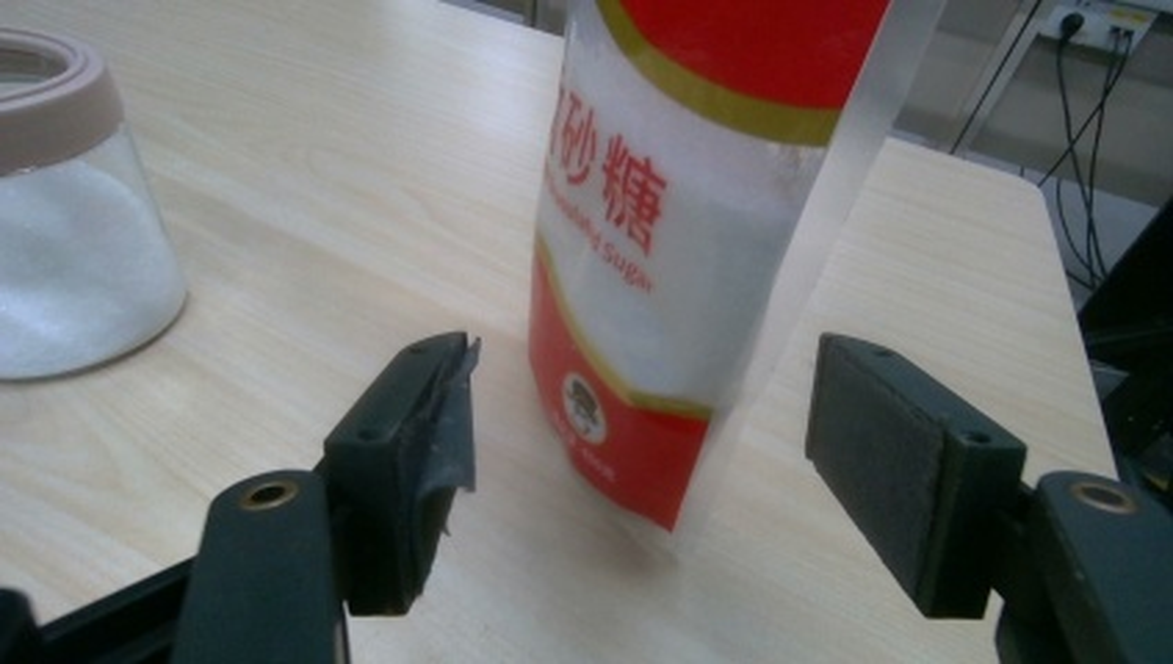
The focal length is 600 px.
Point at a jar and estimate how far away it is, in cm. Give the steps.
Location: (70, 219)
Edges: (94, 51), (94, 366)
Size in pixels = 366 - 51 = 315 px
True size ≈ 10.5 cm
Depth = focal length × true size / size in pixels = 600 × 10.5 / 315 = 20.0 cm
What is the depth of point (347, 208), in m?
0.314
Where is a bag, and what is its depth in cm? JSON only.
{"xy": [693, 236], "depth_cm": 12.7}
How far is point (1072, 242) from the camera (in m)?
1.208
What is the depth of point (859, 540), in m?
0.203
